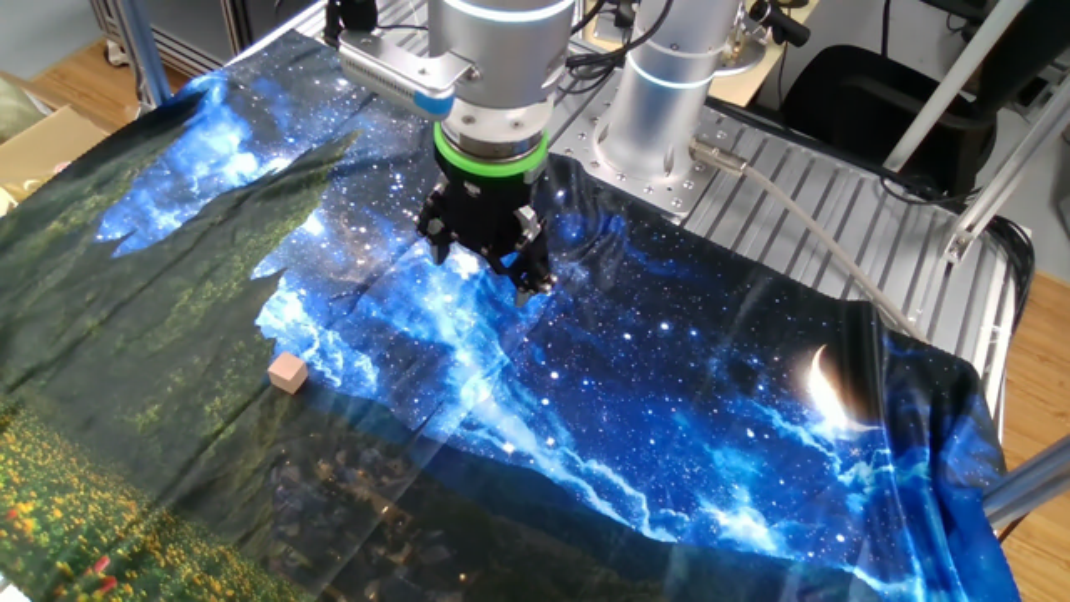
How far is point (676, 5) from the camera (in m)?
0.936
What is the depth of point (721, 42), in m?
0.985
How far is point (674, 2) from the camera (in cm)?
93.5
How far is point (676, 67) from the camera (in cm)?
99.5
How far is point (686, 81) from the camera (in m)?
1.012
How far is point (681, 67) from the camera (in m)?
0.994
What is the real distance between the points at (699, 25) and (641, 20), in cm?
8.6
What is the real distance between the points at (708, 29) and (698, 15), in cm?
2.5
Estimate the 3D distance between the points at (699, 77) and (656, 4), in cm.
11.6
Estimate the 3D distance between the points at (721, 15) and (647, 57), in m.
0.108
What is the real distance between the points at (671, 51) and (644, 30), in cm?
4.6
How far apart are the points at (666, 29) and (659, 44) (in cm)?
2.3
